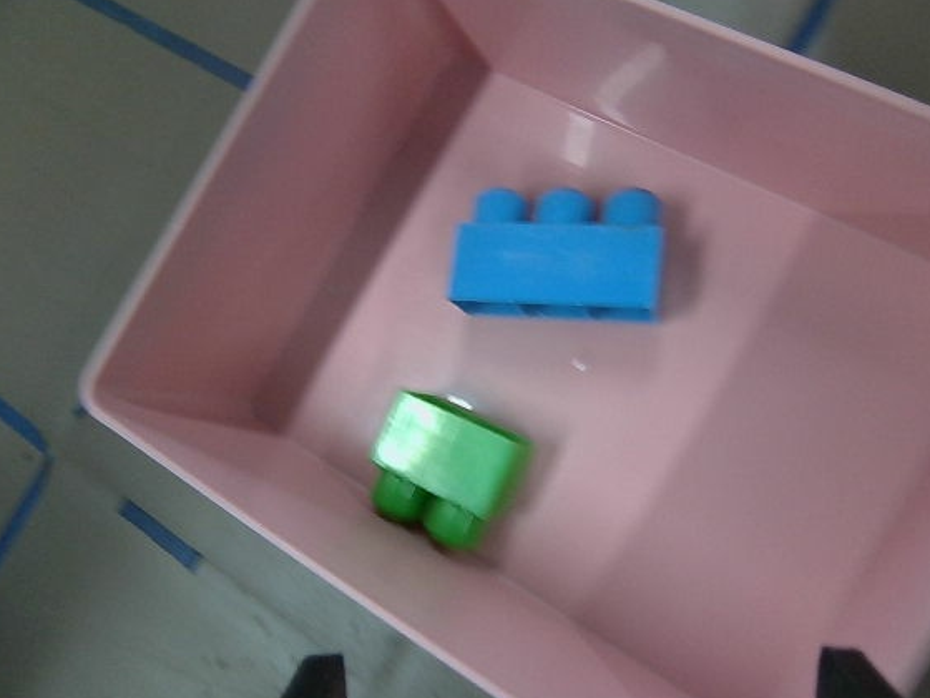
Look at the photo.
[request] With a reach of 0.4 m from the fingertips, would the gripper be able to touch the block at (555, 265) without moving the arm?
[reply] yes
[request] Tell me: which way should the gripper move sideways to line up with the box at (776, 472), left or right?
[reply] right
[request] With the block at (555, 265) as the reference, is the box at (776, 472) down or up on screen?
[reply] down
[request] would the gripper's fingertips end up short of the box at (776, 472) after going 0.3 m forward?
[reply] no
